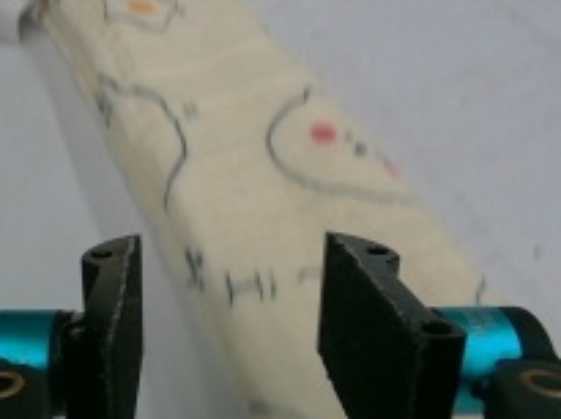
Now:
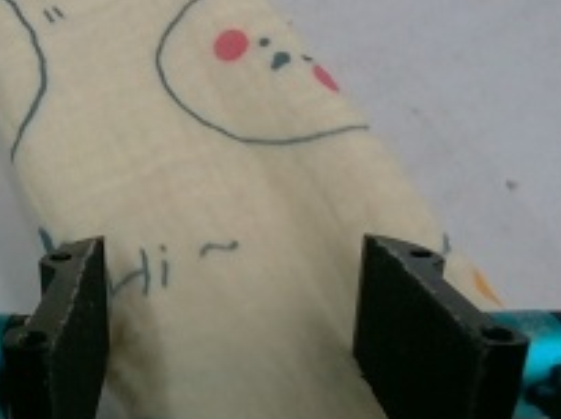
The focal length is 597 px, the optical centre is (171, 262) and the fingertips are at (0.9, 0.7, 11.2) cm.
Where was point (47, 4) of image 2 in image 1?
[186, 103]
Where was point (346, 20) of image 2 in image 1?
[405, 127]
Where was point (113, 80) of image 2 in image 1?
[235, 153]
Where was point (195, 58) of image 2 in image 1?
[296, 139]
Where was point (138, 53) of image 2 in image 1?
[254, 136]
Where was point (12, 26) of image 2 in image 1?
[161, 117]
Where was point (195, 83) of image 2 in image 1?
[296, 156]
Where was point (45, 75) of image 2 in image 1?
[185, 149]
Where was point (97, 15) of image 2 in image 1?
[223, 110]
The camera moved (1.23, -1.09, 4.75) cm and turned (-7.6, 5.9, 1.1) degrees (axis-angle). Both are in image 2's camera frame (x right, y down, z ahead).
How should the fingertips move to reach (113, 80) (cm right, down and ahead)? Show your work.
Same point in image 1: (235, 153)
Lens distortion: small
With the camera's turn undone = (235, 153) rotated by (7.6, -5.9, -1.1) degrees = (171, 69)
Disparity in x = 171 - 113 = 58 px
Pixels from centre = 171 - 171 = 0 px
Depth = (focal length * move right - pixels from centre * move ahead) / disparity = (597 * 1.23 - 0 * 4.75) / 58 = (734.31 - 0) / 58 = 734.31 / 58 = 12.7 cm
Right of the camera = (x - centre x) * depth / focal length = (113 - 171) * 12.7 / 597 = -1.2 cm
Down from the camera = (y - centre y) * depth / focal length = (80 - 262) * 12.7 / 597 = -3.9 cm
Offset = (right, down, depth) - fingertips = (-1.2, -3.9, 12.7) - (0.9, 0.7, 11.2) = (-2.1, -4.6, 1.5) cm
If I closed now, would that point be between the fingertips? no
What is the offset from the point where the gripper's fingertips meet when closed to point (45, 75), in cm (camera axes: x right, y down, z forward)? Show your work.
Same point in image 1: (185, 149)
Lens distortion: small
With the camera's turn undone = (185, 149) rotated by (7.6, -5.9, -1.1) degrees = (120, 64)
Disparity in x = 120 - 45 = 75 px
Pixels from centre = 120 - 171 = -51 px
Depth = (focal length * move right - pixels from centre * move ahead) / disparity = (597 * 1.23 - (-51) * 4.75) / 75 = (734.31 - (-242.25)) / 75 = 976.56 / 75 = 13.0 cm
Right of the camera = (x - centre x) * depth / focal length = (45 - 171) * 13.0 / 597 = -2.7 cm
Down from the camera = (y - centre y) * depth / focal length = (75 - 262) * 13.0 / 597 = -4.1 cm
Offset = (right, down, depth) - fingertips = (-2.7, -4.1, 13.0) - (0.9, 0.7, 11.2) = (-3.6, -4.8, 1.8) cm
If I closed now, would that point be between the fingertips? no
